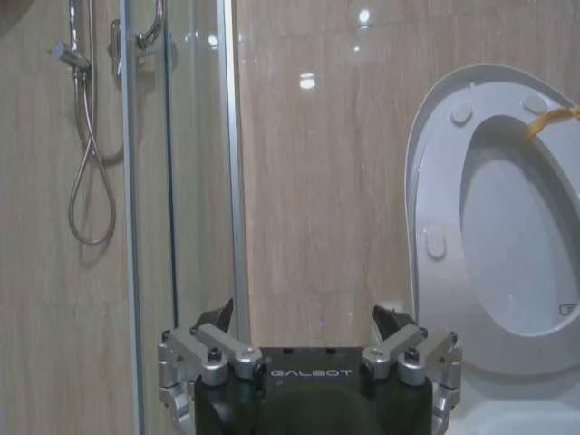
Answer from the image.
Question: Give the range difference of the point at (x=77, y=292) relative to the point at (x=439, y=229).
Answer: 46.8 centimeters.

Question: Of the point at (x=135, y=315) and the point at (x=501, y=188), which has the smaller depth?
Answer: The point at (x=135, y=315).

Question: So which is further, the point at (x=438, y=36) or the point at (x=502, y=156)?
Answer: The point at (x=438, y=36).

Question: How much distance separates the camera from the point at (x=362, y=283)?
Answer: 86.9 centimeters.

